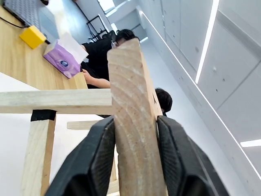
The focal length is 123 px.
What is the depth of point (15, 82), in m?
0.310
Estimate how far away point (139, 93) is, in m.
0.093
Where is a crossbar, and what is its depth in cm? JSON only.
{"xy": [52, 101], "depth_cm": 13.4}
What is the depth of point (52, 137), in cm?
13.6
